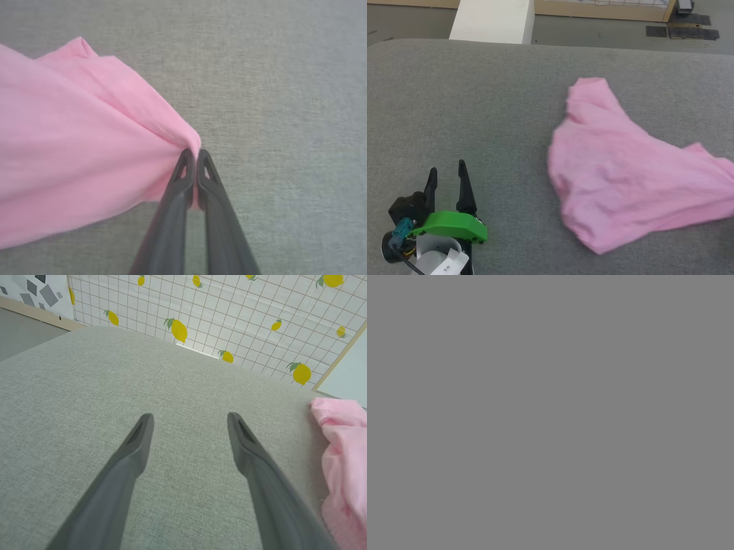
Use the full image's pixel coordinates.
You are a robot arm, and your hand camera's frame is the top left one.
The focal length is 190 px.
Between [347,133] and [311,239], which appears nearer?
[311,239]

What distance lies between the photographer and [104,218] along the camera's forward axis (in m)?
0.112

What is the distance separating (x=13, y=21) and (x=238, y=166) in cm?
20.4

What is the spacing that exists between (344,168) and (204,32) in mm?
148

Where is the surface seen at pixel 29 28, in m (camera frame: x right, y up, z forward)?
(-0.119, 0.084, 0.143)

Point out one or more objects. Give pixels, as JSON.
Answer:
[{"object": "garment", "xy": [59, 145]}]

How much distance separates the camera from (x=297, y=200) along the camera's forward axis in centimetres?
11.7

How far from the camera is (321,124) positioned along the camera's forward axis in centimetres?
13.7

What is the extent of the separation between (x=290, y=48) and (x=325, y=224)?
0.140 meters

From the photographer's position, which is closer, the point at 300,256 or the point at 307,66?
the point at 300,256

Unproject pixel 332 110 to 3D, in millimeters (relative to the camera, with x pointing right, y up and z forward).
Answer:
(116, 21, 142)

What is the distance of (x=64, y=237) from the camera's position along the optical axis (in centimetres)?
10.8

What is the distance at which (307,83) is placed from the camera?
0.486ft

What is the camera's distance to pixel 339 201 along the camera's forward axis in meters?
0.119

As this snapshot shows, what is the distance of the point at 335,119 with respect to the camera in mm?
140

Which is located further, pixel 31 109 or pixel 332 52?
pixel 332 52

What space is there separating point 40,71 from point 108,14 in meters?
0.074

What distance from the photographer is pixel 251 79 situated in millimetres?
142
